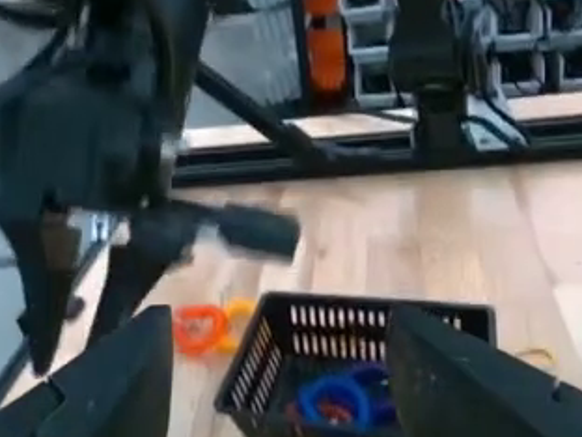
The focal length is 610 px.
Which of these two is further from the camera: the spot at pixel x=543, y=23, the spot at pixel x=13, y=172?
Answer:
The spot at pixel x=543, y=23
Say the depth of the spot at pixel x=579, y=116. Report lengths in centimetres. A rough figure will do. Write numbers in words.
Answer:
Seventy-one centimetres
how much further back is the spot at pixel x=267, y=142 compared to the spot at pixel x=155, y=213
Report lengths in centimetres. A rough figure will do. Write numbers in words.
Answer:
Fifty centimetres
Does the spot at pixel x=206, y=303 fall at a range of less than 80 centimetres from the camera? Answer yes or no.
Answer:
Yes
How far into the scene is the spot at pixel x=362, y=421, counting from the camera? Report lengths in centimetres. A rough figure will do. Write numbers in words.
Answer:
Thirty-eight centimetres
